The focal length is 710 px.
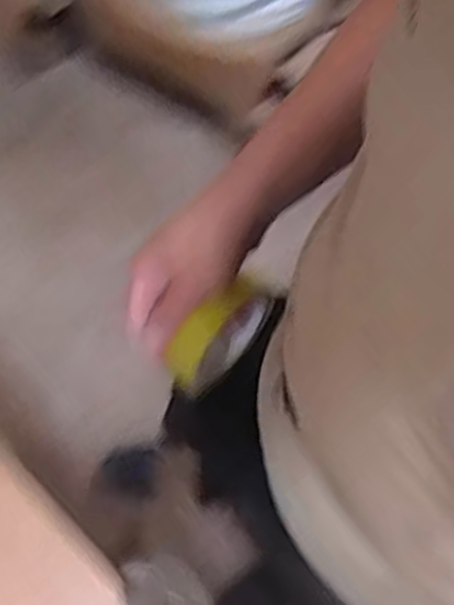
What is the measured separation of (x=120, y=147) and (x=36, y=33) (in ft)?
0.943

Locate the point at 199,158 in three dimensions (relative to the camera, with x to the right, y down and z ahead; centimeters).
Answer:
(-6.0, -31.9, 156.9)

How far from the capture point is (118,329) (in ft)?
4.691

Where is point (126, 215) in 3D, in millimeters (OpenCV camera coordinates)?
(-220, -190, 1550)

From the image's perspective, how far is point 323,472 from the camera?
387 mm

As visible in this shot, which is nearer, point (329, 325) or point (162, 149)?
point (329, 325)

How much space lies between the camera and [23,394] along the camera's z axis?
134.2cm

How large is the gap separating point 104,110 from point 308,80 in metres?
1.163

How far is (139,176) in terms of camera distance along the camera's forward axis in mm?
1567

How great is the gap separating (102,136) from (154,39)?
237 millimetres

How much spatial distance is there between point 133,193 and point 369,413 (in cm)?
129.1

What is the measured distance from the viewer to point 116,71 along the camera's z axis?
1.557 meters

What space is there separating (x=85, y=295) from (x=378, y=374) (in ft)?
3.955

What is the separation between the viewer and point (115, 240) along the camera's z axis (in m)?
1.530

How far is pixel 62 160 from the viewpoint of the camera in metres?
1.554

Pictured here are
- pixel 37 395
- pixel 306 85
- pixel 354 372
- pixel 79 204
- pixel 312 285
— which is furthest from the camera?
pixel 79 204

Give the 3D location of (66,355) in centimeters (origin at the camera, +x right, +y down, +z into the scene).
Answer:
(-31.6, 10.4, 139.6)

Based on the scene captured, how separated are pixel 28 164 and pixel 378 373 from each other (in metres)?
1.371

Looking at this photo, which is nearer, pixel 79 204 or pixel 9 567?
pixel 9 567

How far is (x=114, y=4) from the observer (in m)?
1.494

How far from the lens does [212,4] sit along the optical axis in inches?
52.68

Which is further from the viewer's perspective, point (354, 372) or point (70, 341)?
point (70, 341)

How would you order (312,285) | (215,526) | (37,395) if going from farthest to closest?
(37,395)
(215,526)
(312,285)
